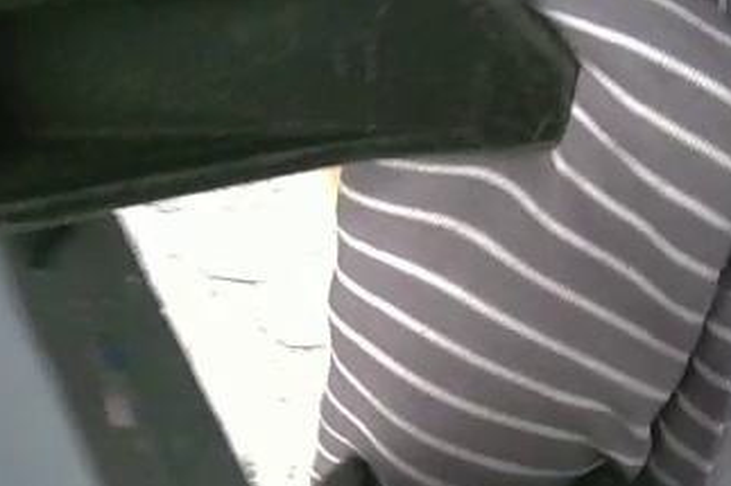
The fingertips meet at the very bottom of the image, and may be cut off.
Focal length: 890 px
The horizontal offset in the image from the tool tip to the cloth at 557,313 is 1 centimetre right.
